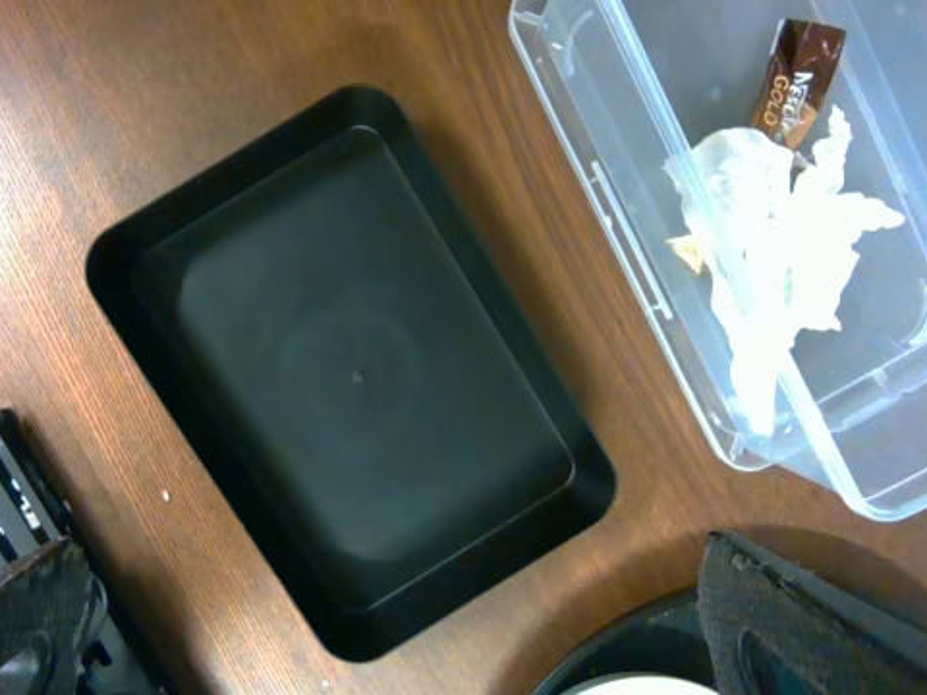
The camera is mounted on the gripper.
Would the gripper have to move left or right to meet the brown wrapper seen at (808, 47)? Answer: Right.
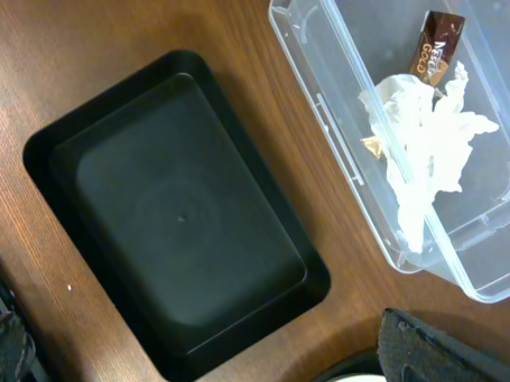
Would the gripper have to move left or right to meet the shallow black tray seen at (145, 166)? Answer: Left.
